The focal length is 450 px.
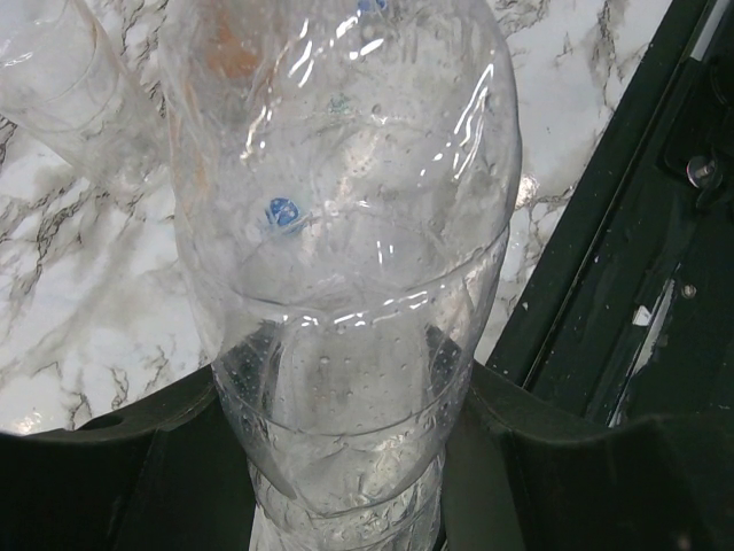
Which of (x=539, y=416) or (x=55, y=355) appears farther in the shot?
(x=55, y=355)

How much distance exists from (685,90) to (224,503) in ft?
1.508

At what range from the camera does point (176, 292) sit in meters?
0.306

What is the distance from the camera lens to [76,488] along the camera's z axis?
0.170ft

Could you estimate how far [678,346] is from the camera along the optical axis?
335 millimetres

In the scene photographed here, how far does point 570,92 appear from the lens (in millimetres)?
365

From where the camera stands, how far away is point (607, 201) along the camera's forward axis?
1.164ft

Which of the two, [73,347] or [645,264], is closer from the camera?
[73,347]

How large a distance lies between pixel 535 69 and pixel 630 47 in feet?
0.300

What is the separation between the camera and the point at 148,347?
0.977 feet

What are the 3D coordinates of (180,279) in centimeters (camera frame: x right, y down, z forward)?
(-13.0, -0.1, 30.8)

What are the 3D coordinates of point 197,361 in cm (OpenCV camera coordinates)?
(-11.5, 5.3, 30.0)

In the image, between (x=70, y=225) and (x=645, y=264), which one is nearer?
(x=70, y=225)

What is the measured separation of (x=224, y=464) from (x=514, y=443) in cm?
6.4

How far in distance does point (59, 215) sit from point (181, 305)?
10.6cm

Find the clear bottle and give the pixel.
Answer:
(344,287)

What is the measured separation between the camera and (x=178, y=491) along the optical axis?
0.073 m

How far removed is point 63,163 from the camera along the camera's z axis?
12.27 inches
